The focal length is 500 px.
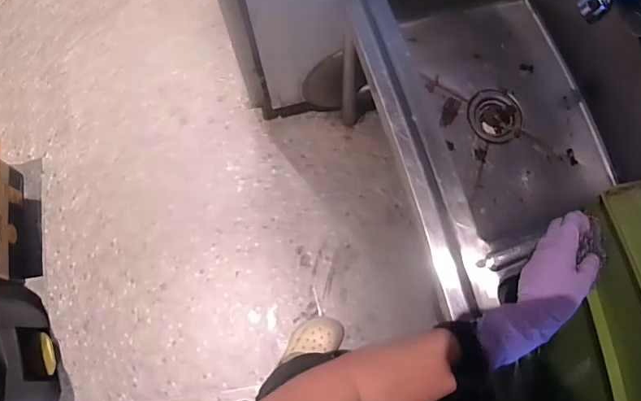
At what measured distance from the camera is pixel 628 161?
0.83m

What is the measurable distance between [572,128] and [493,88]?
0.609 ft

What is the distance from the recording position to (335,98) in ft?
4.41

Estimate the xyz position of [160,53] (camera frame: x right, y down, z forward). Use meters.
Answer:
(-0.524, -0.469, 1.522)

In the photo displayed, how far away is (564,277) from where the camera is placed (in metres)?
0.46

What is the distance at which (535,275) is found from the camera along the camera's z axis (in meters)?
0.47

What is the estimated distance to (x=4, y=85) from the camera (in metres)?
1.48

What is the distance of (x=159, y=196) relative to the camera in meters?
1.39

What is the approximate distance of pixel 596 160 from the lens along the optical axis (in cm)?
87.6

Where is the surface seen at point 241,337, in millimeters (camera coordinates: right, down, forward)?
(-209, 380, 1328)

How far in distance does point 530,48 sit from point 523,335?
73.4 centimetres

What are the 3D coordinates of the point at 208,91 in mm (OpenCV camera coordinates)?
(-345, -329, 1484)

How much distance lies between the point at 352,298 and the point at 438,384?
0.96 meters

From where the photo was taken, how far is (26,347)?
116.8 cm

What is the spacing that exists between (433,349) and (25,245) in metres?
1.32

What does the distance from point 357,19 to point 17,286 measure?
119.1cm

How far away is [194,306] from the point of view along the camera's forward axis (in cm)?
133.4
